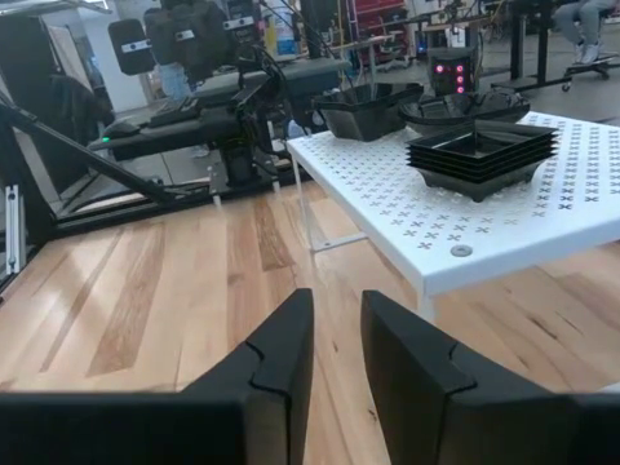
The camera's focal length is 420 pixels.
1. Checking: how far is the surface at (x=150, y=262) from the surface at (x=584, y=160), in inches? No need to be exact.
About 20 in.
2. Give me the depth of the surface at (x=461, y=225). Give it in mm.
About 222 mm.
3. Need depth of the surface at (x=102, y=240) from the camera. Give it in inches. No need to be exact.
About 27 in.
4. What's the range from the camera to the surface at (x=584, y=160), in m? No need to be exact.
About 0.27 m.
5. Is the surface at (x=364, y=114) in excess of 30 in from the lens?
No.
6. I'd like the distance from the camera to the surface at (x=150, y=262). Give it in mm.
About 569 mm.
